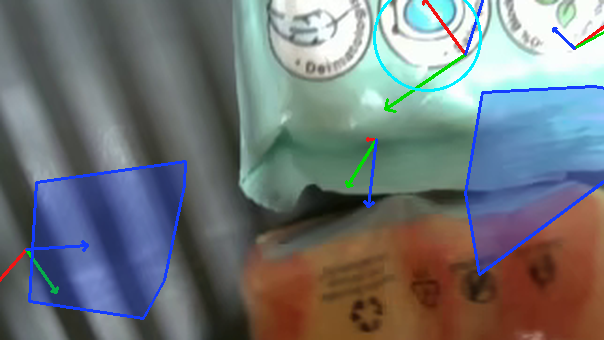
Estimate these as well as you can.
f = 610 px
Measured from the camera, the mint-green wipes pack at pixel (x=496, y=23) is 0.08 m away.
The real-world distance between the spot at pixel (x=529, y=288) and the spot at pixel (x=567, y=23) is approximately 0.04 m.
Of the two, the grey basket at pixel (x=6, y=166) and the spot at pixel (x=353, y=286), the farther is the grey basket at pixel (x=6, y=166).
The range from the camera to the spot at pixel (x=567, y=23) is 0.08 m.
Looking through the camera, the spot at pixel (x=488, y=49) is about 0.08 m away.
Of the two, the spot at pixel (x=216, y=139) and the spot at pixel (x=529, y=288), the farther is the spot at pixel (x=216, y=139).
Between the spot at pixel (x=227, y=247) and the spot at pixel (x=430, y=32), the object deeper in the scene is the spot at pixel (x=227, y=247).
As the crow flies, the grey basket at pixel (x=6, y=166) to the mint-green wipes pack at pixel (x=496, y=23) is 0.08 m.
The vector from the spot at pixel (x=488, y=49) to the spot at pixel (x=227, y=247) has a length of 0.06 m.
